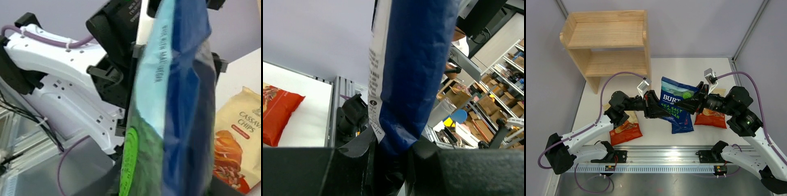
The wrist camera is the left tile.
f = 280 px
distance to the spot at 258,30 minus distance to the bag @ 167,124 (centimeters): 78.2
closer: the spot at 30,52 or the spot at 47,92: spot at 30,52
measured depth of the spot at 66,59 (centimeters): 41.8
range to the spot at 105,129 (centimeters): 57.0
the spot at 202,159/the spot at 36,168 farther from lens: spot at 36,168
